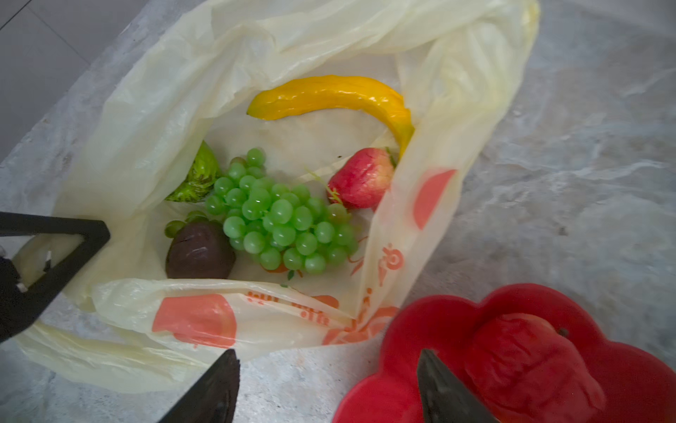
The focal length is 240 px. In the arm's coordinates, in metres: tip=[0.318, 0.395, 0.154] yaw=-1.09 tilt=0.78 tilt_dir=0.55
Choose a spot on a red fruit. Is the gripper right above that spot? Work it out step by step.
Red fruit: pixel (360, 184)
Going straight down, the gripper lands at: (335, 338)
Offset right in the picture ~ 0.022 m
Offset up in the picture ~ 0.119 m
Picture right, in the arm's axes = (cos(yaw), sin(yaw)) = (cos(-1.09), sin(-1.09)) = (0.462, -0.887)
Picture up, in the arm's axes = (-sin(yaw), cos(yaw)) = (0.887, 0.462)
Move = offset right * picture right + offset up * picture up = 0.022 * (0.462, -0.887) + 0.119 * (0.887, 0.462) = (0.116, 0.035) m
New position = tip + move = (0.318, 0.395) + (0.116, 0.035) = (0.434, 0.430) m
Distance to move = sqrt(0.116**2 + 0.035**2) = 0.121 m
Lined up (within 0.02 m)? 0.121 >= 0.02, so no
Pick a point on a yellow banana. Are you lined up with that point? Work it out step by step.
Yellow banana: pixel (315, 93)
Going straight down, the gripper lands at: (335, 338)
Offset right in the picture ~ -0.024 m
Offset up in the picture ~ 0.224 m
Picture right, in the arm's axes = (cos(yaw), sin(yaw)) = (cos(-1.09), sin(-1.09)) = (0.462, -0.887)
Picture up, in the arm's axes = (-sin(yaw), cos(yaw)) = (0.887, 0.462)
Move = offset right * picture right + offset up * picture up = -0.024 * (0.462, -0.887) + 0.224 * (0.887, 0.462) = (0.188, 0.125) m
New position = tip + move = (0.318, 0.395) + (0.188, 0.125) = (0.506, 0.520) m
Distance to move = sqrt(0.188**2 + 0.125**2) = 0.226 m
Lined up (within 0.02 m)? 0.226 >= 0.02, so no
